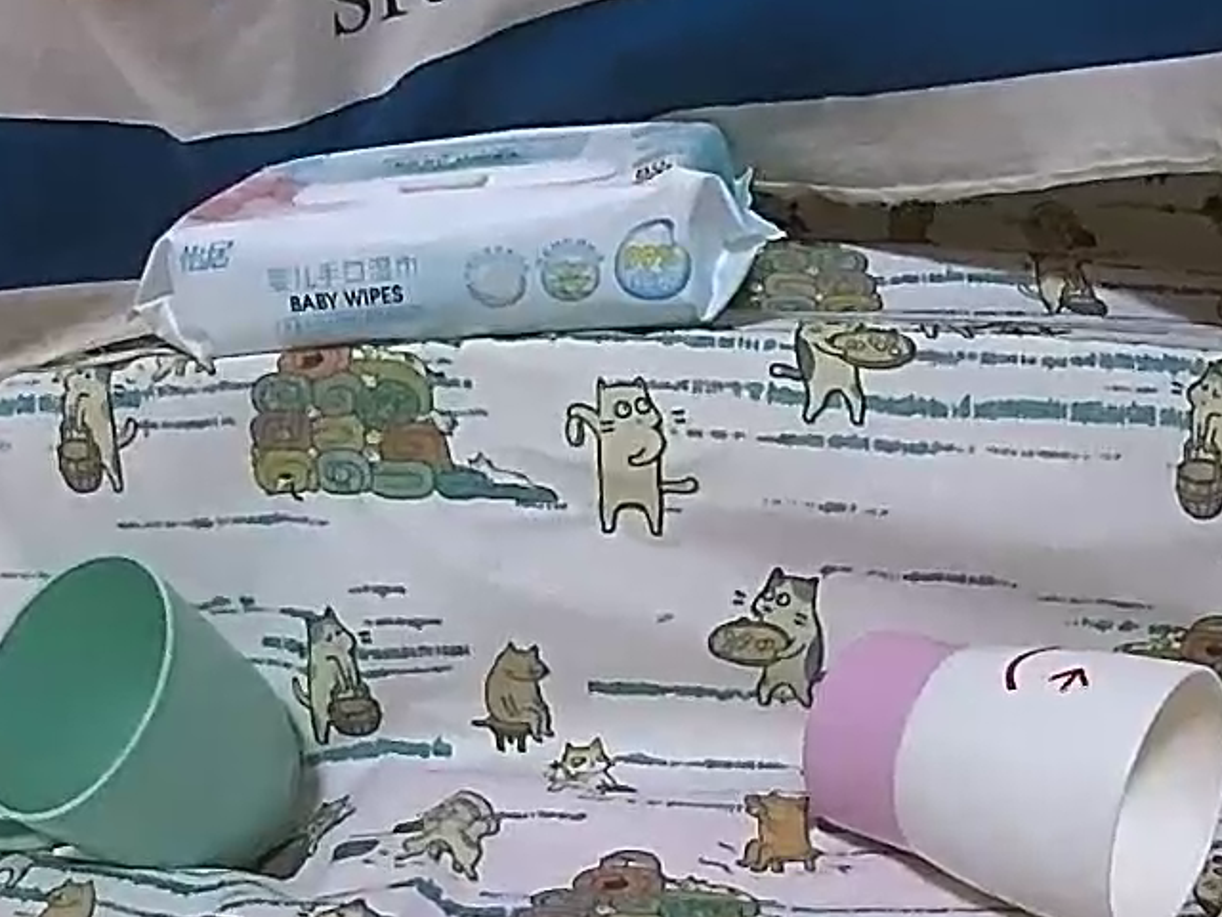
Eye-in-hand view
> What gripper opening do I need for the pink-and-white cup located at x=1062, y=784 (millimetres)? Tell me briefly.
roughly 67 millimetres
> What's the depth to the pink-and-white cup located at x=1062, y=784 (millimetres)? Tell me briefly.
Its depth is about 279 millimetres.
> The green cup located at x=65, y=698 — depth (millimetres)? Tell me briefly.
339 millimetres from the camera.
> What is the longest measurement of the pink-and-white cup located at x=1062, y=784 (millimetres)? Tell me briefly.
Probably 126 millimetres.
